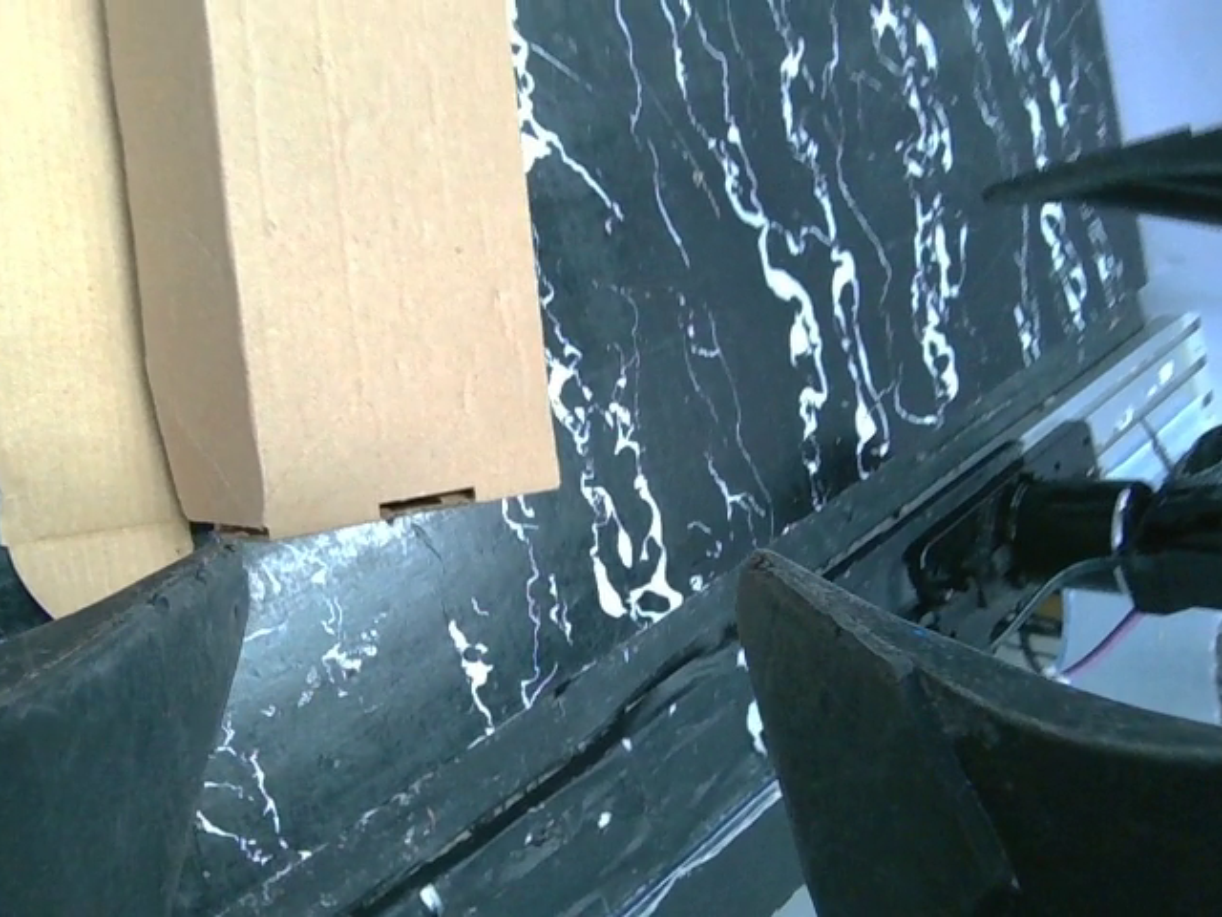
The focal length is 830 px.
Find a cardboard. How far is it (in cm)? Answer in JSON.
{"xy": [317, 113], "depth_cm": 20.6}
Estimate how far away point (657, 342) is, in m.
0.340
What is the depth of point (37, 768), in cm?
8.3
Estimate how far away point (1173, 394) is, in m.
0.605
